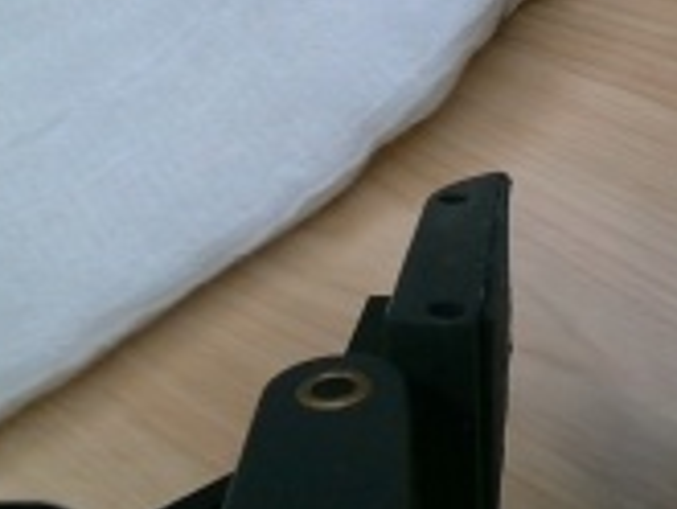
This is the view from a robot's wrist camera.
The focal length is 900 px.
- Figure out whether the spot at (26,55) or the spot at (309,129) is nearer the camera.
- The spot at (309,129)
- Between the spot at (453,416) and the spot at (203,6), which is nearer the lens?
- The spot at (453,416)
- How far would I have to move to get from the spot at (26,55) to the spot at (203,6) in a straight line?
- 3.5 cm
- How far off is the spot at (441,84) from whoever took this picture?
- 15.7 cm
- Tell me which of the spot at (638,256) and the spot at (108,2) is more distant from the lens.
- The spot at (108,2)
